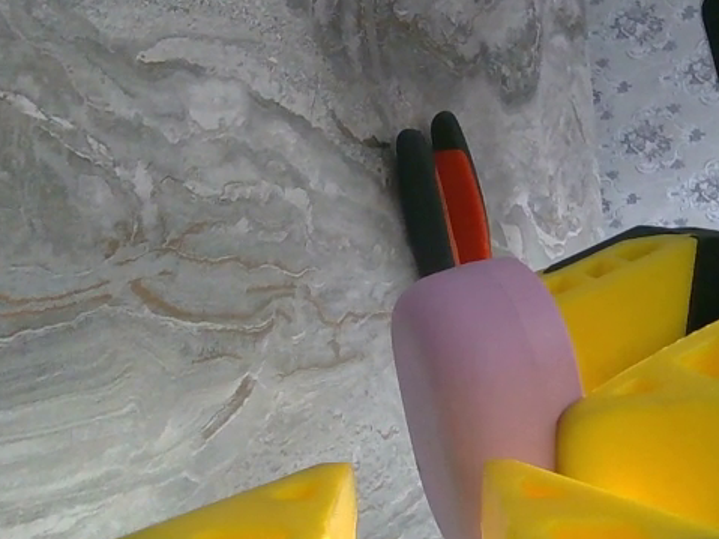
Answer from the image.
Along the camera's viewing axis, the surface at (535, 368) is 96 millimeters out.
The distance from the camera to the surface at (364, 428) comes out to 238 millimeters.
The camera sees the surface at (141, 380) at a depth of 161 millimeters.
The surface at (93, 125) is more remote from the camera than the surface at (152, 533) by 81 millimeters.
